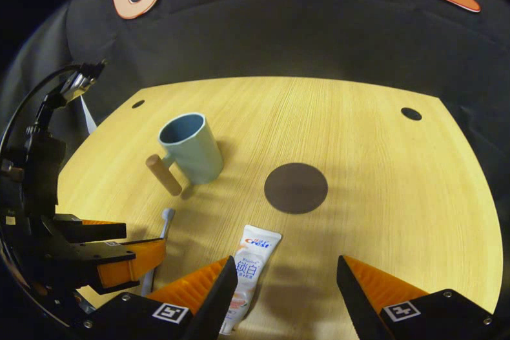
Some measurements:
Which has the lower depth value, the toothpaste at <259, 240> or the cup at <205, 160>?
Answer:
toothpaste
What's the minimum gripper opening that fits around the dark round coaster at <297, 183> (cm)? Just the number.
Answer:
8.3
